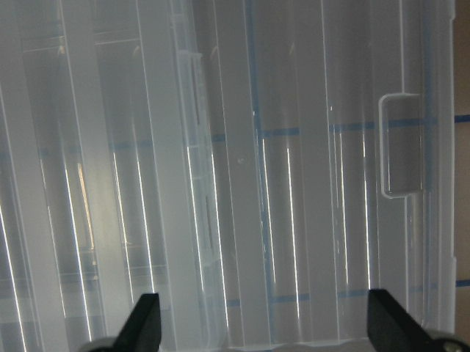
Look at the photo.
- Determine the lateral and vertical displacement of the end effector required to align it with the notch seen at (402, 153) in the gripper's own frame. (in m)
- It's 0.215 m right and 0.054 m up in the gripper's frame.
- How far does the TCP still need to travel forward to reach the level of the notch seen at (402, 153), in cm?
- 31.7 cm along the approach axis.
